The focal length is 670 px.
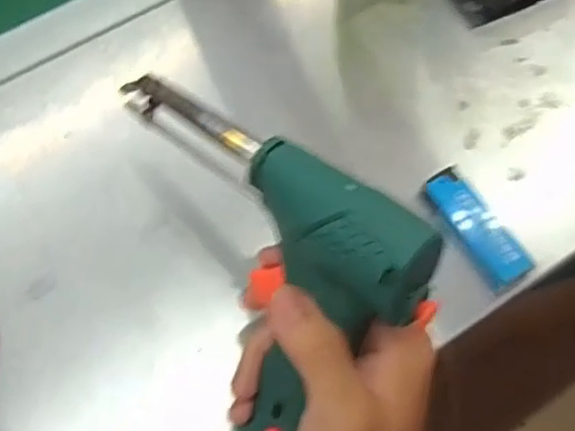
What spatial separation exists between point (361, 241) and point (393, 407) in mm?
75

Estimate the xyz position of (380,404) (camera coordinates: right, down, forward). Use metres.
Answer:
(0.037, 0.077, 0.285)

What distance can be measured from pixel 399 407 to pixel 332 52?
323 millimetres

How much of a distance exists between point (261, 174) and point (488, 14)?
272 mm

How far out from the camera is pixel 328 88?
0.55 metres

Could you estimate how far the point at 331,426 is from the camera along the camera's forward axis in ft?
0.93

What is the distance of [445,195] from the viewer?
1.332ft

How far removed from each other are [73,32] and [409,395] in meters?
0.34

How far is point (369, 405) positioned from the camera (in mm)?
282

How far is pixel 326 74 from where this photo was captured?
1.784 ft

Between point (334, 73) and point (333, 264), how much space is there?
11.80 inches

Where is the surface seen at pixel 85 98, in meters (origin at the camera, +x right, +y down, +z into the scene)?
(-0.138, -0.080, 0.440)

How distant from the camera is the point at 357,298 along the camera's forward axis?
277 mm

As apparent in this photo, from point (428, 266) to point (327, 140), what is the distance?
30.0cm

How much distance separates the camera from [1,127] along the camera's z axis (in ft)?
1.34

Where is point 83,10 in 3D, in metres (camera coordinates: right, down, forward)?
(-0.151, -0.151, 0.470)

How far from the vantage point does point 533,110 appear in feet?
1.47

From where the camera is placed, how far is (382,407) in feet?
0.94
